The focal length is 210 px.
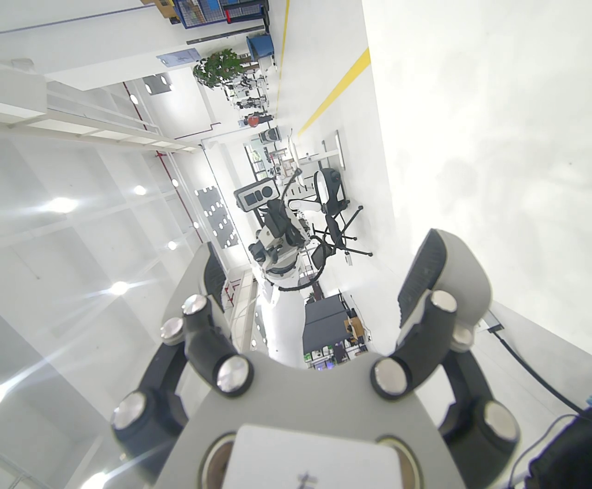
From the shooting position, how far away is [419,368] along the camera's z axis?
0.199ft

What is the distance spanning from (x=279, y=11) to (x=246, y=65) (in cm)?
190.5

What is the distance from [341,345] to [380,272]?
268.7 cm

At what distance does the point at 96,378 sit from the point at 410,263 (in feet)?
15.768

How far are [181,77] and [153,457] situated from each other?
8054mm

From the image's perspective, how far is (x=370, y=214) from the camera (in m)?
2.343

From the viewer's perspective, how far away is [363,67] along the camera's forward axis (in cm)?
159.3

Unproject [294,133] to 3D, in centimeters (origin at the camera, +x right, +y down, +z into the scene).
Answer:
(-45.6, -229.6, 493.3)

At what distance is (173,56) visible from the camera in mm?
4160

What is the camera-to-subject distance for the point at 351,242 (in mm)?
3380

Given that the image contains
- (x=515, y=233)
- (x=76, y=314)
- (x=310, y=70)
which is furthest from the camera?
(x=76, y=314)

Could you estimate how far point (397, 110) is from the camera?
38.1 cm

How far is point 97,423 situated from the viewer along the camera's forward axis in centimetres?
306.2

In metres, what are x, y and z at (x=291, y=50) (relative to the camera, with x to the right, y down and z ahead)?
(-0.363, -2.849, 3.289)

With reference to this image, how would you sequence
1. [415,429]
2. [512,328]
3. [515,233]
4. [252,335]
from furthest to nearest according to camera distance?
[252,335], [512,328], [515,233], [415,429]

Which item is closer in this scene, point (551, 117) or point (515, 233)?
point (551, 117)

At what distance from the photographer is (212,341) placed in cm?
7.0

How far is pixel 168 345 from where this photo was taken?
0.241 ft

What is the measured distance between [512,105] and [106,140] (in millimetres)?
6711

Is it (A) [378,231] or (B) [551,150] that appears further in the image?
(A) [378,231]

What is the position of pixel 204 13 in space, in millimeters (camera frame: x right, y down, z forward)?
(-2018, -3972, 3807)

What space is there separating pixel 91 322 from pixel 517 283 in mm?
5125

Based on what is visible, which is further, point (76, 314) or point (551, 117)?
point (76, 314)
